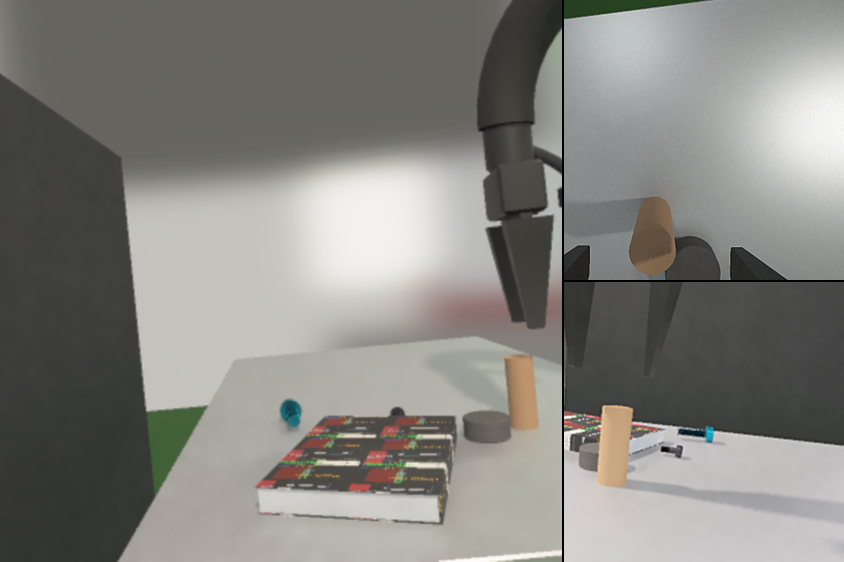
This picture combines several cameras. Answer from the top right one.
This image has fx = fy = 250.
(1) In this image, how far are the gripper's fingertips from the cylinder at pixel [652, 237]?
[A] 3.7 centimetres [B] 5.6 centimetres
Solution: [A]
